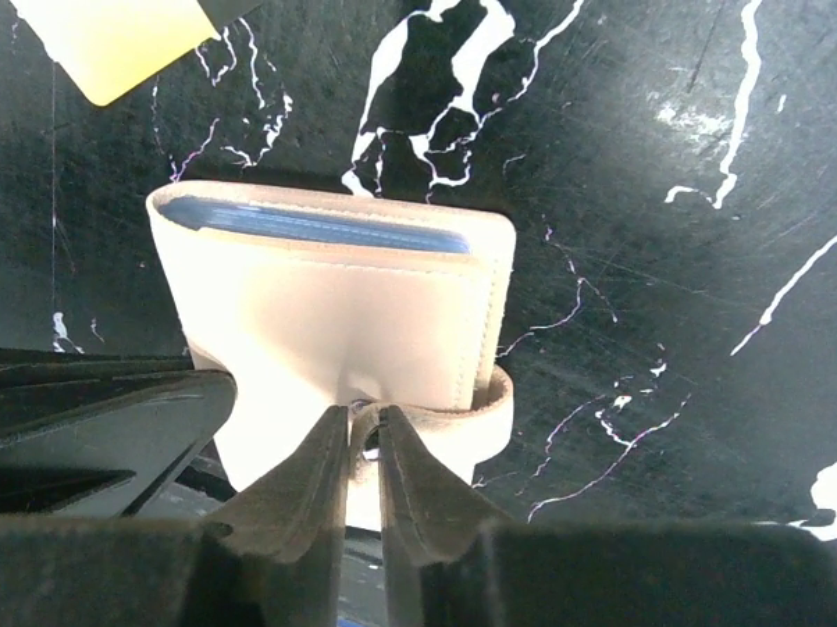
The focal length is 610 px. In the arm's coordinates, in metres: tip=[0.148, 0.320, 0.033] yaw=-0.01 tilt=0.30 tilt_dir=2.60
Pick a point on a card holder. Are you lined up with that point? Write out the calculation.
Card holder: pixel (341, 291)
Going straight down, the gripper lands at: (379, 365)
Gap right in the picture ≈ -0.005 m
Gap up in the picture ≈ 0.034 m
Picture right, in the arm's axes = (cos(yaw), sin(yaw)) = (cos(-0.01), sin(-0.01)) = (1.000, -0.010)
Picture up, in the arm's axes = (-sin(yaw), cos(yaw)) = (0.010, 1.000)
Move = gap right · picture right + gap up · picture up = -0.005 · (1.000, -0.010) + 0.034 · (0.010, 1.000) = (-0.005, 0.034) m
Goal = tip + move = (0.148, 0.320) + (-0.005, 0.034) = (0.143, 0.354) m
Distance to move = √((-0.005)² + 0.034²) = 0.034 m
Lined up (within 0.02 m)? 0.034 ≥ 0.02, so no
